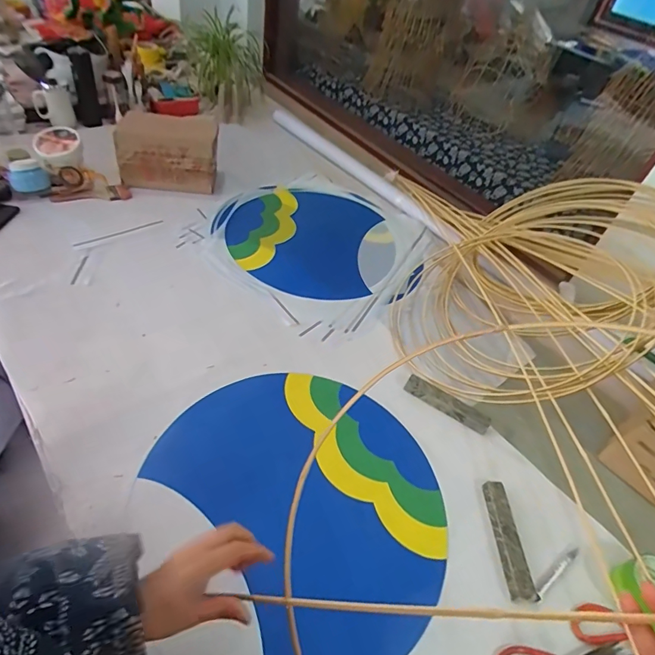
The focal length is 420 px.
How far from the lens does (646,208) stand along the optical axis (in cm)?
113.7

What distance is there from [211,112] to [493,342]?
143.7cm

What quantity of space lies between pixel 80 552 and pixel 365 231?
1.12 meters

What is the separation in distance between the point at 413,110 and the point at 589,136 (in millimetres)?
842

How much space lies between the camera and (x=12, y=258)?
0.94 meters

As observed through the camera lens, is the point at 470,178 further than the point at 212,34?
Yes

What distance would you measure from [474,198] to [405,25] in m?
0.85

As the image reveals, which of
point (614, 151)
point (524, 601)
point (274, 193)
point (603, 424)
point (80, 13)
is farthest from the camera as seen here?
point (614, 151)

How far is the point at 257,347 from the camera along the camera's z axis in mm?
888

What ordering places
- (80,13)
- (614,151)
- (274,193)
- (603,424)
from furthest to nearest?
(614,151) > (80,13) > (274,193) > (603,424)

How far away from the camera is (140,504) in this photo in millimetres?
660

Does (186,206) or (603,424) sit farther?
(186,206)

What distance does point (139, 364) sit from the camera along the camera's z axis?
821 millimetres

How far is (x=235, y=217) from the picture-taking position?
119.7 centimetres

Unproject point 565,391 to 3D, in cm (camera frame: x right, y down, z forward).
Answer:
(43.2, 11.6, 76.6)

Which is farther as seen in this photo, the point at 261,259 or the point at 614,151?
the point at 614,151

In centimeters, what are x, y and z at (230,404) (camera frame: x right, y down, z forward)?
(-18.2, 14.5, 79.4)

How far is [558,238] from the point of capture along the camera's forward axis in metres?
1.08

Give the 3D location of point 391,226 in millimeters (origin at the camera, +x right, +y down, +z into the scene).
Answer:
(202, -319, 1333)

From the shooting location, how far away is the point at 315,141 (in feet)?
5.25

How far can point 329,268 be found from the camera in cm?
130.1

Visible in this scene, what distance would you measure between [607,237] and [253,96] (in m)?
1.44

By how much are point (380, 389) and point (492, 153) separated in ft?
5.22
